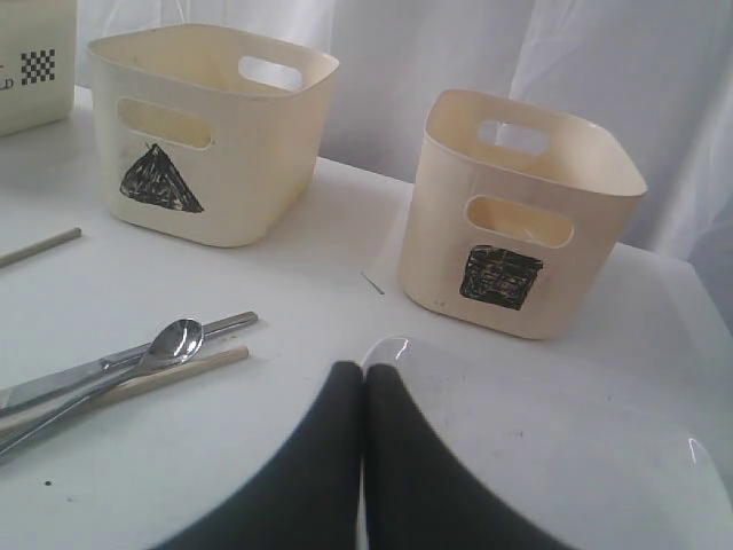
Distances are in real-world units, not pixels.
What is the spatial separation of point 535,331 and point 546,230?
0.092m

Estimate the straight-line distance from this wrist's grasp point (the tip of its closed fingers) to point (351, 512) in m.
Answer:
0.052

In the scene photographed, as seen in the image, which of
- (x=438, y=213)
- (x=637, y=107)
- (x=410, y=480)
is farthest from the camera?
(x=637, y=107)

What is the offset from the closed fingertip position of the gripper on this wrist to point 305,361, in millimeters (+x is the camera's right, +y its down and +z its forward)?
(-43, 50, 294)

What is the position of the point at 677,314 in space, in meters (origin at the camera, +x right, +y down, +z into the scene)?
(0.316, 0.066, 0.577)

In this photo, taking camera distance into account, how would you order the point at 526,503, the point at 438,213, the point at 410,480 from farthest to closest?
the point at 438,213 > the point at 526,503 > the point at 410,480

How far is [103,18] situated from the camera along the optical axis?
0.858m

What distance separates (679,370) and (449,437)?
24.5 cm

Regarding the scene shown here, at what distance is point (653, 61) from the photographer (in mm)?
651

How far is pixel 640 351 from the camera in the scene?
0.507 metres

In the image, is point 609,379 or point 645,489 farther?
point 609,379

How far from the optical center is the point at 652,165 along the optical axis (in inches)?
27.77

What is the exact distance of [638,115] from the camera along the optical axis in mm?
682

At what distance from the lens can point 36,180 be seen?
58.1cm

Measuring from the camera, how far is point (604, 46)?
0.656 meters

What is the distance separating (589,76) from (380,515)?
2.299ft

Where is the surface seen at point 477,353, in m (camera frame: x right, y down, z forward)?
(0.091, 0.084, 0.460)

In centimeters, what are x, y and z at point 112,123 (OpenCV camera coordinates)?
(-20.6, -10.3, 46.4)

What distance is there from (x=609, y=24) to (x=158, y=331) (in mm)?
578

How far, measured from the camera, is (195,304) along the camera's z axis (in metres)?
0.452

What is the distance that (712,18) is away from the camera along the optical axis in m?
0.617

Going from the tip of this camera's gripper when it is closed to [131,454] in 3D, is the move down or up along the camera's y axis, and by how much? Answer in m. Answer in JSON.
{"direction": "down", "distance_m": 0.084}

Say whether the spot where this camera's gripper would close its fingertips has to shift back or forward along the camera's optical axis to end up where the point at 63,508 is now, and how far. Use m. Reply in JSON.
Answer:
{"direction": "forward", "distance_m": 0.168}

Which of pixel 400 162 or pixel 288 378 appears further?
pixel 400 162

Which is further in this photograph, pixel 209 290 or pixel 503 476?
pixel 209 290

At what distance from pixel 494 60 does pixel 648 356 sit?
389 mm

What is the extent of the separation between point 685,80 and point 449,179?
418 millimetres
